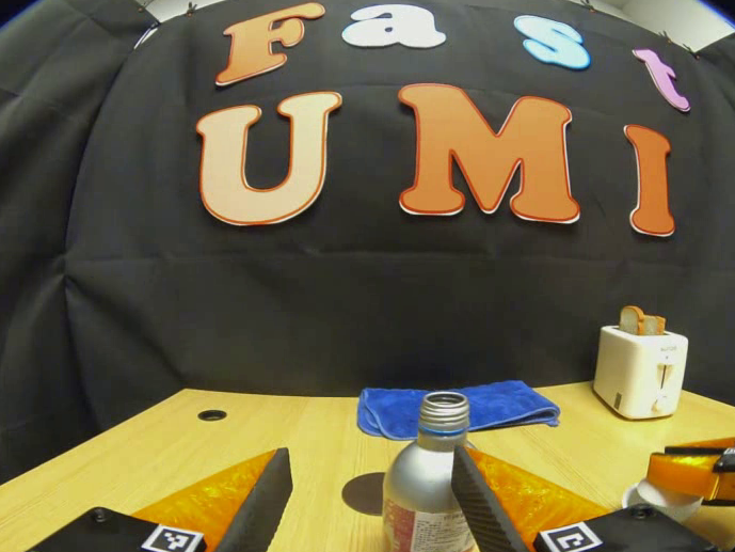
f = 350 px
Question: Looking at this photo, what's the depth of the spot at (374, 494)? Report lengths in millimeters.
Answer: The depth is 317 mm.

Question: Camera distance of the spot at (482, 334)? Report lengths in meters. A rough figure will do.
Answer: 0.67 m.

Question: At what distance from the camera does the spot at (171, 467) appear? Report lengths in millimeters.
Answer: The camera is 334 mm from the spot at (171, 467).

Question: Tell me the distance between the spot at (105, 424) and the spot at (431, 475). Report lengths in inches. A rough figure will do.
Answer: I'd say 31 in.

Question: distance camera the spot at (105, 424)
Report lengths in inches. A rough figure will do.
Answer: Approximately 21 in.

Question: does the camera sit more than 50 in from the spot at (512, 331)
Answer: No.

